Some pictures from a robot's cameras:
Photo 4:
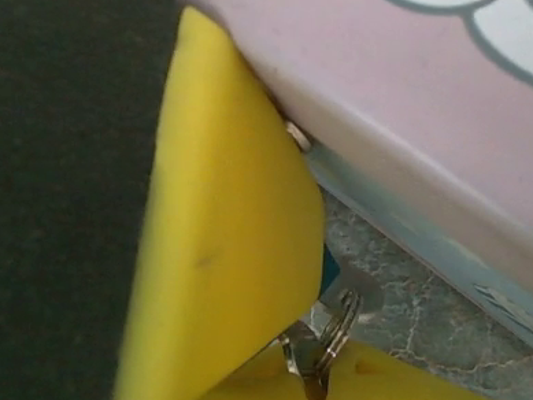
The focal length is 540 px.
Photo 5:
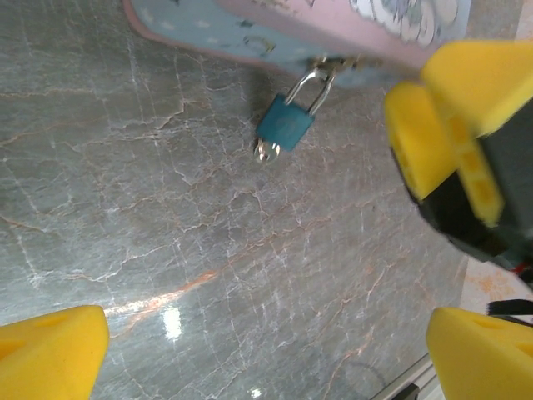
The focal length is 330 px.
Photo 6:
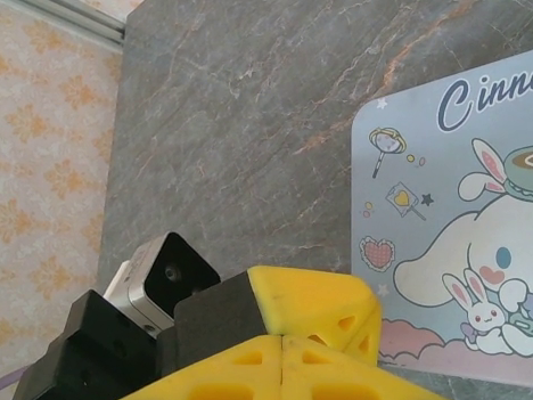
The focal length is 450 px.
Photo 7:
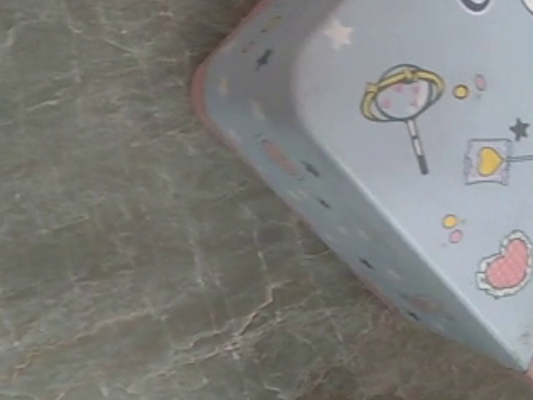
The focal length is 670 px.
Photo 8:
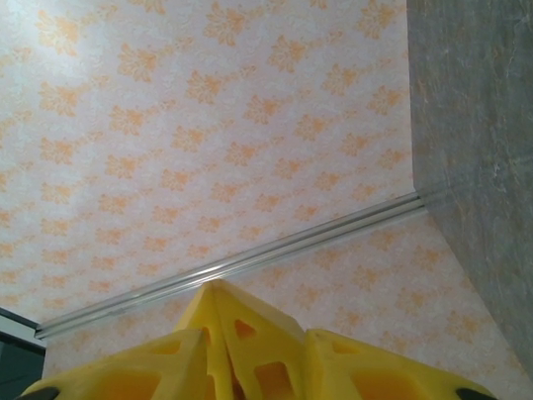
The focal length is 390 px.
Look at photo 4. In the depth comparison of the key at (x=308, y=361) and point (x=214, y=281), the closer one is point (x=214, y=281).
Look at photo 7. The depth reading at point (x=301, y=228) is 225mm.
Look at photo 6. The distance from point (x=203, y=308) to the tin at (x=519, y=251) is 119mm.
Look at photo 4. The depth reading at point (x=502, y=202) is 39mm.
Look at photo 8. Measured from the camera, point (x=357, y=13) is 501mm away.
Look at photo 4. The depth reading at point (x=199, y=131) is 46mm.
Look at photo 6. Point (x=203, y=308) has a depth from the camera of 146mm.
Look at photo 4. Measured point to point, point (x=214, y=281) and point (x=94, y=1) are 25mm apart.
